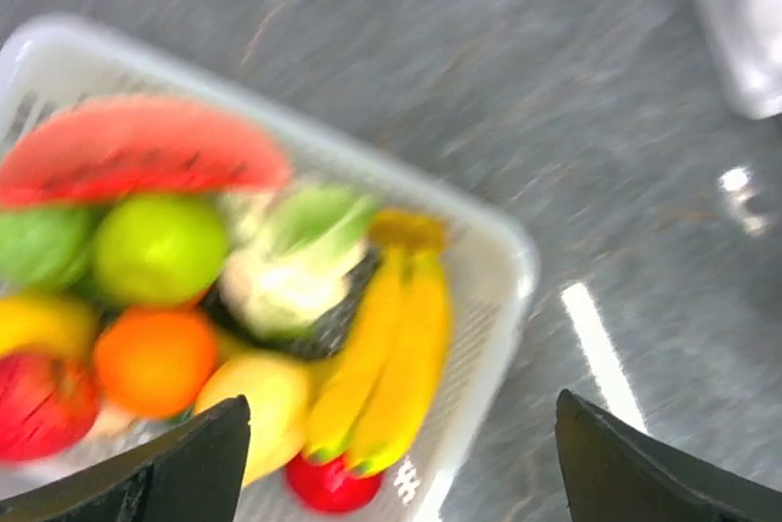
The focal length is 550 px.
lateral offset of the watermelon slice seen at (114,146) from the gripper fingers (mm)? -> It comes to 159 mm to the left.
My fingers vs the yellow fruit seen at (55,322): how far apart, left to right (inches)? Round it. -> Looks like 9 in to the left.
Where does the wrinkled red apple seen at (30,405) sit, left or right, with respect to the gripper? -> Left, no doubt.
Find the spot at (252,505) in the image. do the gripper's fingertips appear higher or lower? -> In the image, the gripper's fingertips appear higher than the spot at (252,505).
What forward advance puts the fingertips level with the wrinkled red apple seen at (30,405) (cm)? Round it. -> 8 cm or so.
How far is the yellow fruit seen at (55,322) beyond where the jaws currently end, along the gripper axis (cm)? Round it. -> 15 cm more.
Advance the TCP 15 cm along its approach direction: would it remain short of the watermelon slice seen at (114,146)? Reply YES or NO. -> YES
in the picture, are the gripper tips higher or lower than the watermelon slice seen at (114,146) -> In the picture, the gripper tips appear lower than the watermelon slice seen at (114,146).
